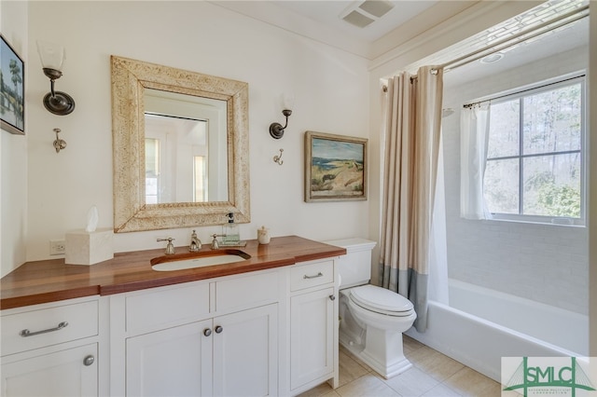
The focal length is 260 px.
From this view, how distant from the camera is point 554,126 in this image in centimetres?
246

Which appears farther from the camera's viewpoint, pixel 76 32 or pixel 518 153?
pixel 518 153

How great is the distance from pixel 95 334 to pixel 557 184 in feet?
11.9

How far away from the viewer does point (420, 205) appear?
2156mm

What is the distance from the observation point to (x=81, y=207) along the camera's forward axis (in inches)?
57.8

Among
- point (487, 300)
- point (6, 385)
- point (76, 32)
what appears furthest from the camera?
point (487, 300)

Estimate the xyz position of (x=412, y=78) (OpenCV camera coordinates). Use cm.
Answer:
(99, -104, 224)

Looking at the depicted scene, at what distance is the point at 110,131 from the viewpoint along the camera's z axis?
1.53 meters

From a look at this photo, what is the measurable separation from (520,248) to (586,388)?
143 cm

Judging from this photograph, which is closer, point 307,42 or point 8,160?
point 8,160

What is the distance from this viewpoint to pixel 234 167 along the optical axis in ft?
6.16

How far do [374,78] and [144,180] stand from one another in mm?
2271

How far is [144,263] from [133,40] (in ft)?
4.43

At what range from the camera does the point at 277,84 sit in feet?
6.84

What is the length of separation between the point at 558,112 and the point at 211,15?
10.4ft

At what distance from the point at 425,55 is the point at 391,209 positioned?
1322 millimetres

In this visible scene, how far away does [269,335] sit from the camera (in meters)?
1.42

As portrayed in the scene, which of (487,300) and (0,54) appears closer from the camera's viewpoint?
(0,54)

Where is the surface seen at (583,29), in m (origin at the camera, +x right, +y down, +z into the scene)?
(2.20, -1.31, 1.99)

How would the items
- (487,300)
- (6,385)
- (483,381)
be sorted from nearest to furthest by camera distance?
(6,385)
(483,381)
(487,300)

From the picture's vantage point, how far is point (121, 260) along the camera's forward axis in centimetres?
138

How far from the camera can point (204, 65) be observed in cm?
180

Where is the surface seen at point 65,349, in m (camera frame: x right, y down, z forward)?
(-0.89, 0.58, 0.99)
